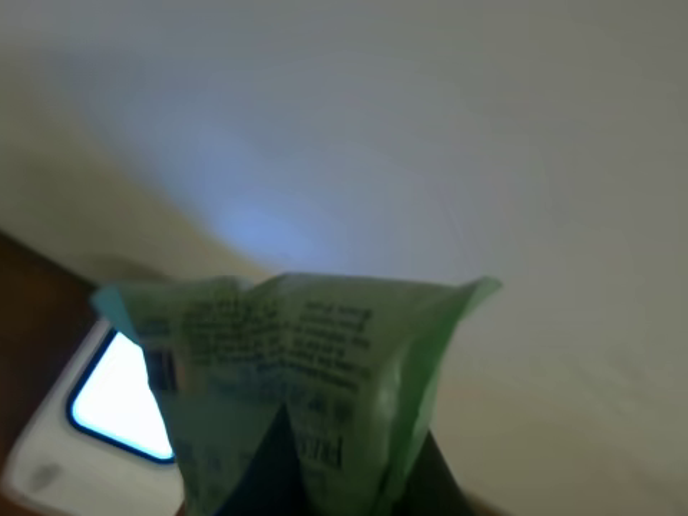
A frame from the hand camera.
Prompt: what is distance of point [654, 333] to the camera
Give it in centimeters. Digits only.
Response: 26.4

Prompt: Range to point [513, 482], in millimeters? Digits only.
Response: 391

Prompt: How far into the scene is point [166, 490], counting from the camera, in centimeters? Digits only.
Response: 25.1

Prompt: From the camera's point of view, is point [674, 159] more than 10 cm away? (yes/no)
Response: yes

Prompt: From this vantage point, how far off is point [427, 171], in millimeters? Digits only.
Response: 237

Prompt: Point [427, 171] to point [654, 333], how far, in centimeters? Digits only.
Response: 16.2

